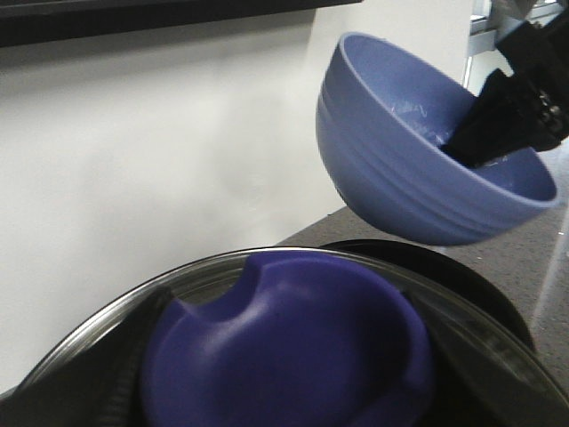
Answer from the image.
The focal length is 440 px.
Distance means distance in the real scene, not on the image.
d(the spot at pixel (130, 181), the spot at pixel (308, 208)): 11.1 inches
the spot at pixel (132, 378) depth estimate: 3.4 inches
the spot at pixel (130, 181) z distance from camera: 16.5 inches
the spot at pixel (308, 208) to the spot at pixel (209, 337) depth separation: 21.3 inches
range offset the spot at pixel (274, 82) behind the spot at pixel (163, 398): 16.4 inches
